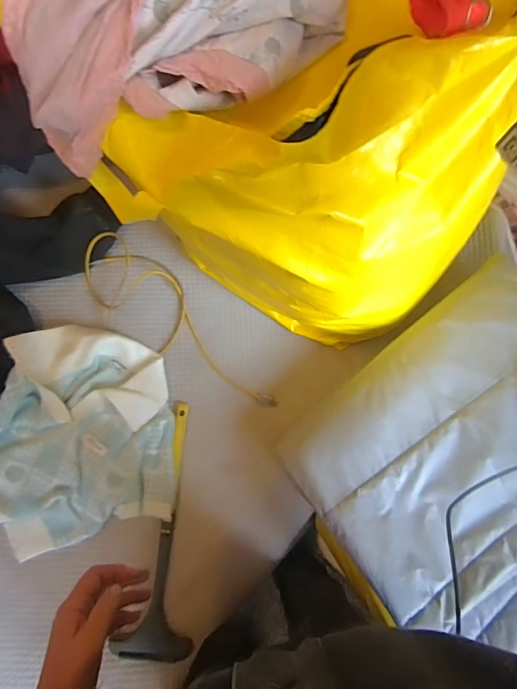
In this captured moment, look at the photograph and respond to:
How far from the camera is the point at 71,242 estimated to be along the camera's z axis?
899 mm

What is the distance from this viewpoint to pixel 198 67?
40.1 centimetres

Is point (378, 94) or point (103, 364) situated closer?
point (378, 94)

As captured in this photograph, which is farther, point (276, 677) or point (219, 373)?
point (219, 373)

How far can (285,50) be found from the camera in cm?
41.7

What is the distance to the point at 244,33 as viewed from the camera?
15.99 inches

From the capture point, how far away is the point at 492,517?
2.034ft

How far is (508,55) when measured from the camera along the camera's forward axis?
38.8 centimetres

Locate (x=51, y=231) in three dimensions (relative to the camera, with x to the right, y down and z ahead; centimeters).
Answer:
(-42.7, -23.3, 87.8)

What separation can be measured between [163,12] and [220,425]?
2.085ft

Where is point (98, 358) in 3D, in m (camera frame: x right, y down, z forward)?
(-0.310, 0.026, 0.826)

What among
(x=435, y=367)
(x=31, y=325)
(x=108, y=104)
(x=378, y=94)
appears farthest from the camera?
(x=31, y=325)

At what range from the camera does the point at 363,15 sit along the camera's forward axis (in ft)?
1.549

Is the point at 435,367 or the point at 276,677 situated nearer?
the point at 276,677

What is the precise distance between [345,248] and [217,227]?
5.67 inches

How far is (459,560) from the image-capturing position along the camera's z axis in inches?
23.92

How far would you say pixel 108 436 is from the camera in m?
0.808

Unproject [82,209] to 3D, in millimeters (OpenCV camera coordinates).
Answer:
(-368, -282, 888)

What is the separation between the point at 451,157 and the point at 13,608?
100.2 centimetres

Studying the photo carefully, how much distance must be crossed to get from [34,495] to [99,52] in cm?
71.9

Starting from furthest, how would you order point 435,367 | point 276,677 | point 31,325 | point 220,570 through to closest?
1. point 31,325
2. point 220,570
3. point 435,367
4. point 276,677

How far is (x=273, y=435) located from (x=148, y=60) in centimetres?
63.4

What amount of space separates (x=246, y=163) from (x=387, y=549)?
551 mm
